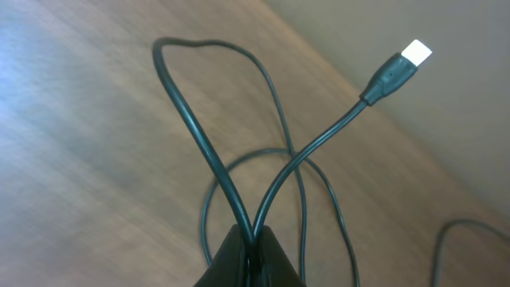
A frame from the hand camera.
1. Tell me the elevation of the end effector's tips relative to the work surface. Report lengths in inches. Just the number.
3.4
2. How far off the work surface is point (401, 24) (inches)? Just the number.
2.9
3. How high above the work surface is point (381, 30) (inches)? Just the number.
2.3
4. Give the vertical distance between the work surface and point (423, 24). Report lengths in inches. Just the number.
3.4
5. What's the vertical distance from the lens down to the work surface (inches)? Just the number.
7.0
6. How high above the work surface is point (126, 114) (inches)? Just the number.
0.0
